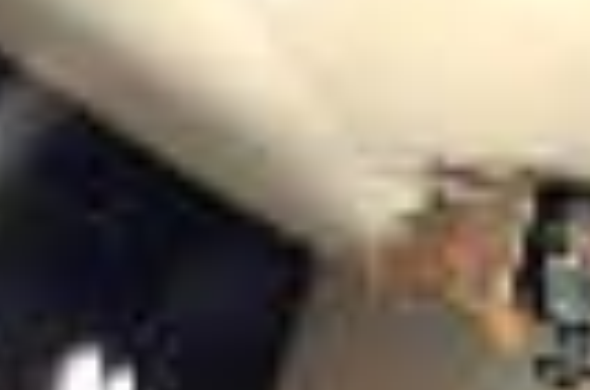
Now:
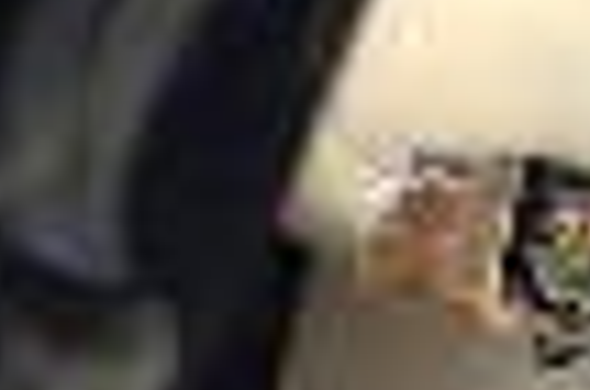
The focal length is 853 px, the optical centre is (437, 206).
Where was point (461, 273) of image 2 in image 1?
[472, 284]
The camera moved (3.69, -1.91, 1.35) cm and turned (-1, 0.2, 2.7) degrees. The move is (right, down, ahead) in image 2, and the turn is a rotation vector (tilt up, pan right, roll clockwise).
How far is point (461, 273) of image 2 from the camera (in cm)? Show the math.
Same point in image 1: (472, 284)
Lens distortion: small
Without the rotation = (472, 284) rotated by (1, -0.2, -2.7) degrees = (472, 267)
Parallax in x = 472 − 461 = 11 px
Pixels from centre = 472 − 437 = 35 px
Depth = (focal length × move right − pixels from centre × move ahead) / parallax = (853 × 3.69 − 35 × 1.35) / 11 = (3147.57 − 47.25) / 11 = 3100.32 / 11 = 281.8 cm
